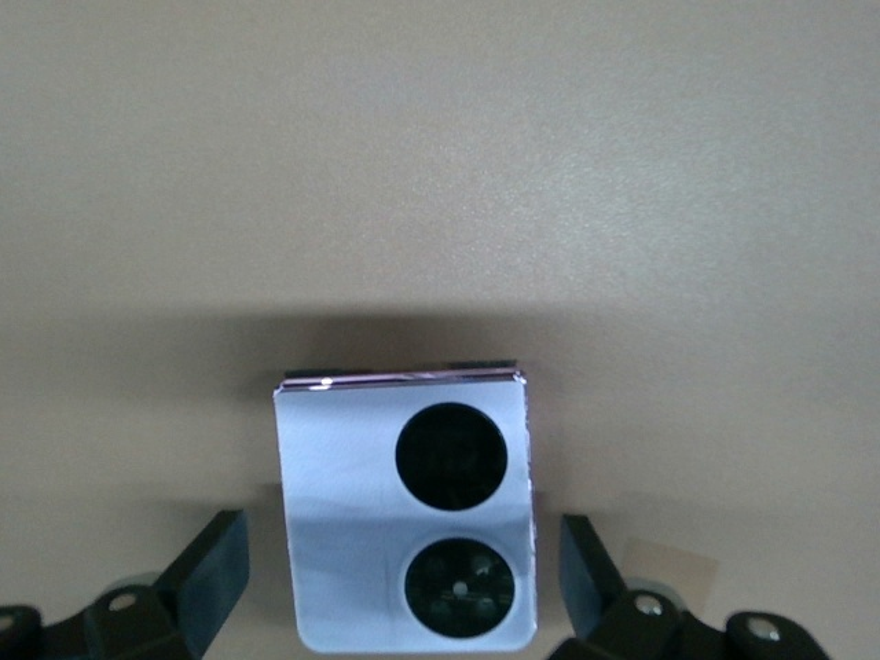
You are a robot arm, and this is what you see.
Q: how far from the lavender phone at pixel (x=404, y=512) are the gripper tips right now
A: Around 1.3 centimeters.
